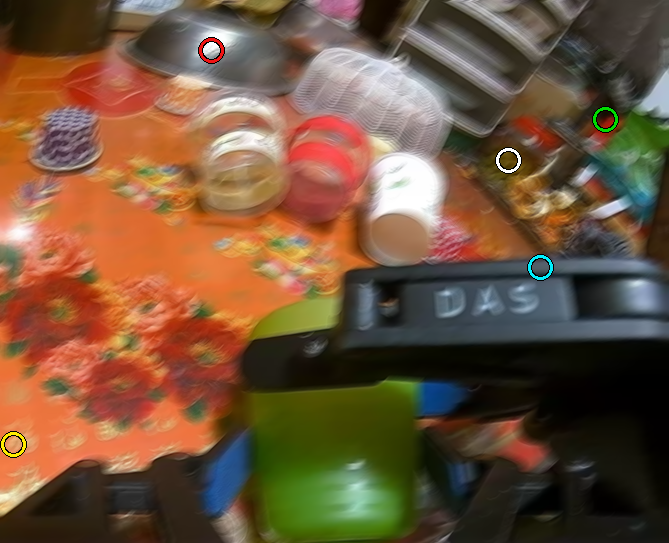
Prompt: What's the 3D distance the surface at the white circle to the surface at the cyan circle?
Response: around 635 mm

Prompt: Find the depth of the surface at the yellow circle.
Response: around 119 mm

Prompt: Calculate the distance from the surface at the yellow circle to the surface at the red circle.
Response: around 475 mm

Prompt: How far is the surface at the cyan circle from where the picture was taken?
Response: around 76 mm

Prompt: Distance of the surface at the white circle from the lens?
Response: around 632 mm

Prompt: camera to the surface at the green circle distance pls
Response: around 1002 mm

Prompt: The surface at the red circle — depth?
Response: around 449 mm

